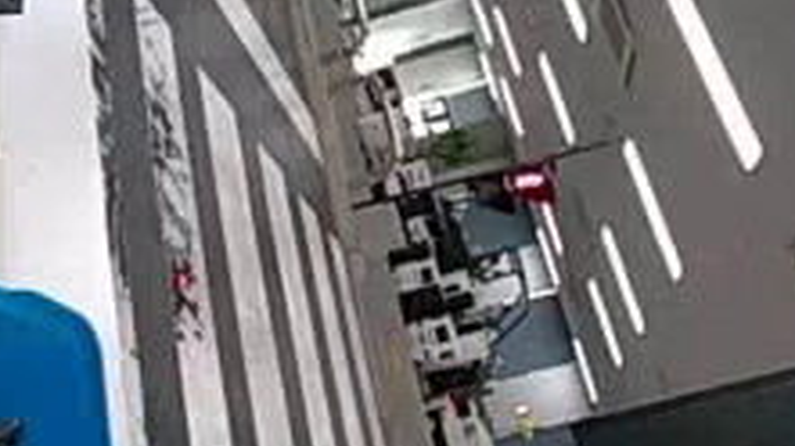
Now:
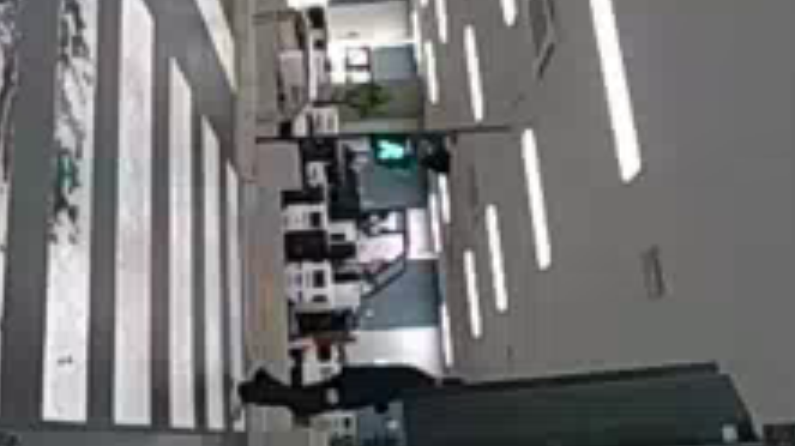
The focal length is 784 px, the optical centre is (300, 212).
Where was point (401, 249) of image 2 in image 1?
[519, 290]
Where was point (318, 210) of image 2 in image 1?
[427, 265]
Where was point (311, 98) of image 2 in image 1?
[398, 157]
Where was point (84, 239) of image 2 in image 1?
[209, 333]
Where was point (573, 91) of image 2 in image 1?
[668, 91]
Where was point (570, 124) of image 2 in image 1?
[671, 124]
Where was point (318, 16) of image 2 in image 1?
[388, 76]
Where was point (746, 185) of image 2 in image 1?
out of view
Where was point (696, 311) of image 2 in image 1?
out of view
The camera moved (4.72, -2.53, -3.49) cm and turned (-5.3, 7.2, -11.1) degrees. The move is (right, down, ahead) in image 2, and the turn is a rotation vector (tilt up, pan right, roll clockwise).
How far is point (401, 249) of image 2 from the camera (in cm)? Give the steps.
Same point in image 1: (519, 290)
Lens distortion: small
With the camera's turn undone = (519, 290) rotated by (5.3, -7.2, 11.1) degrees = (404, 247)
Disparity in x = 404 − 401 = 3 px, too small to triangulate
Depth ≈ 985.6 cm
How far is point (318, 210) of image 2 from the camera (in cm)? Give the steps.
Same point in image 1: (427, 265)
Lens distortion: small
With the camera's turn undone = (427, 265) rotated by (5.3, -7.2, 11.1) degrees = (322, 206)
Disparity in x = 322 − 318 = 4 px, too small to triangulate
Depth ≈ 961.2 cm
